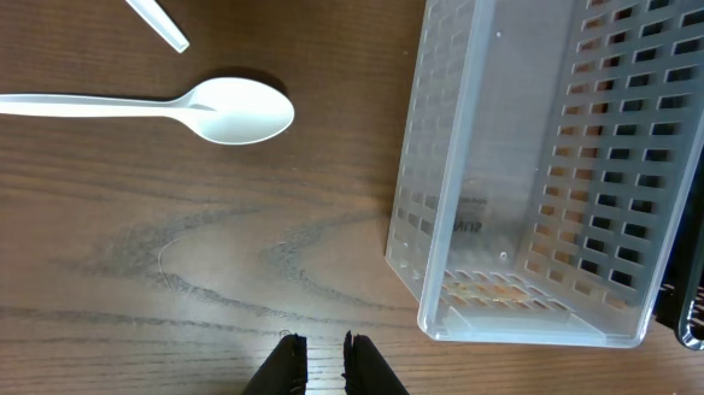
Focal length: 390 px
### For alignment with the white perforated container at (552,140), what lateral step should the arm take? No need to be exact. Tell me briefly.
I'd say 16 cm right.

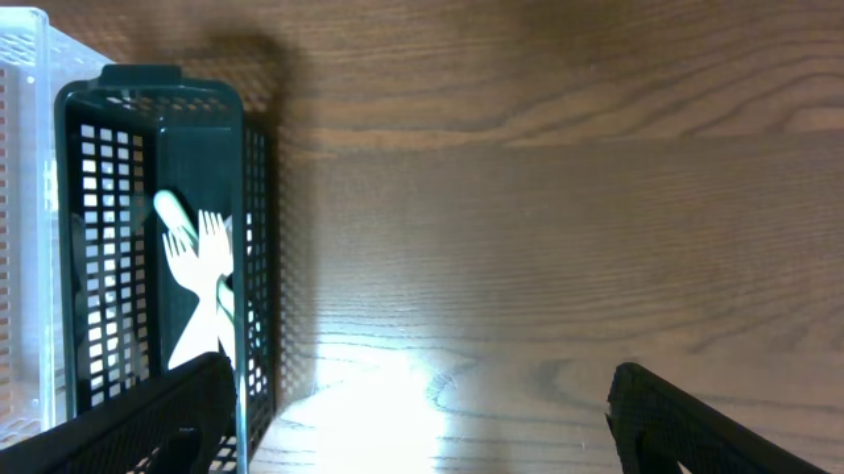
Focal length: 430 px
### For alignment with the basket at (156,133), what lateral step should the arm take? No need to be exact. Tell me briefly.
I'd say 23 cm left.

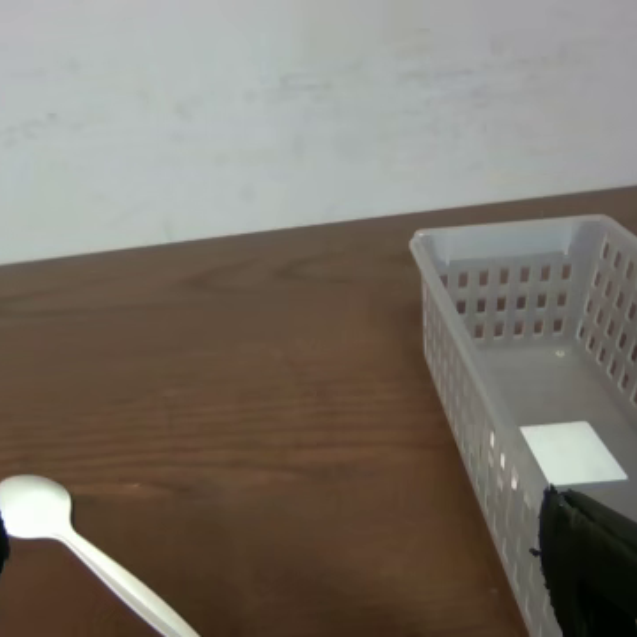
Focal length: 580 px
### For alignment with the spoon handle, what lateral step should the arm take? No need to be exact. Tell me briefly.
I'd say 6 cm left.

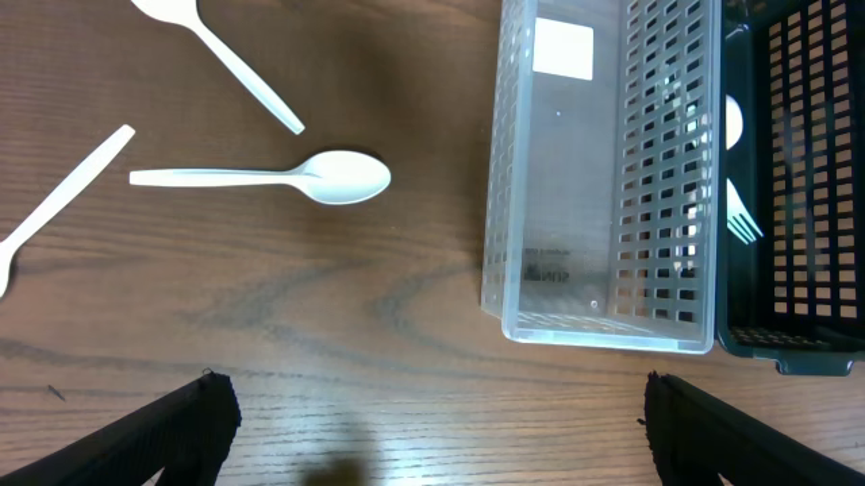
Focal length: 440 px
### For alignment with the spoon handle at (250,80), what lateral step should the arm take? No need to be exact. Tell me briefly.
I'd say 13 cm left.

